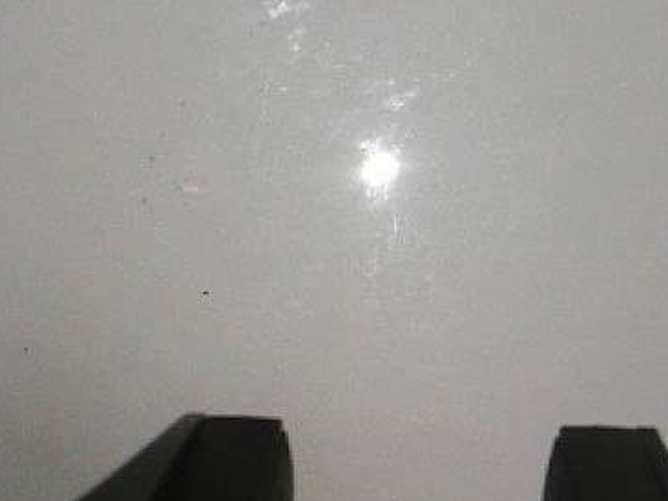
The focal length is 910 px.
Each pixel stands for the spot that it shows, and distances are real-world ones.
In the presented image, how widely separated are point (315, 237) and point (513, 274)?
0.08 metres

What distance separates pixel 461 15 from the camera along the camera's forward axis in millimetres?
406

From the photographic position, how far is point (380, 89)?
39.6 cm

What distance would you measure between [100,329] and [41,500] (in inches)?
2.63

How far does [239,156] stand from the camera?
15.48 inches

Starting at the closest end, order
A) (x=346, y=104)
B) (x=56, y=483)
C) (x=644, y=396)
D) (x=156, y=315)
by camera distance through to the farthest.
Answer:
(x=644, y=396) → (x=56, y=483) → (x=156, y=315) → (x=346, y=104)

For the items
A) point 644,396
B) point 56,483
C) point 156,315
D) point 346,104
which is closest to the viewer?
point 644,396

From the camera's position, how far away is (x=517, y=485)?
0.32 m

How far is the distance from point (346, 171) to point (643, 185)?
121 millimetres

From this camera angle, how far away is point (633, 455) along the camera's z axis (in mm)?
105

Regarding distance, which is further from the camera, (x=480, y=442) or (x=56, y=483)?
(x=56, y=483)

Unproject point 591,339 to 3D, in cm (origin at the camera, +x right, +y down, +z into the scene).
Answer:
(9.7, 3.3, 33.4)

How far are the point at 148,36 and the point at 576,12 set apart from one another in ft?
0.63

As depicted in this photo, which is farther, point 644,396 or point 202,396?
point 202,396

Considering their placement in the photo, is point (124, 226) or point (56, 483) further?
point (124, 226)

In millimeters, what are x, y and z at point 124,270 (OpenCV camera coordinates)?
(-84, 8, 379)

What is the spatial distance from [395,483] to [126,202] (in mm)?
165

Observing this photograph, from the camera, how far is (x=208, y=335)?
0.36 m

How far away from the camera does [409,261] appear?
1.179 feet

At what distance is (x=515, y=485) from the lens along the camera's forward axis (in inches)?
12.45

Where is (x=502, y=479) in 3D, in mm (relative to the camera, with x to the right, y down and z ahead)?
(60, 82, 318)

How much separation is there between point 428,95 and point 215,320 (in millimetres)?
132

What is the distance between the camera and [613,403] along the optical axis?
322 mm
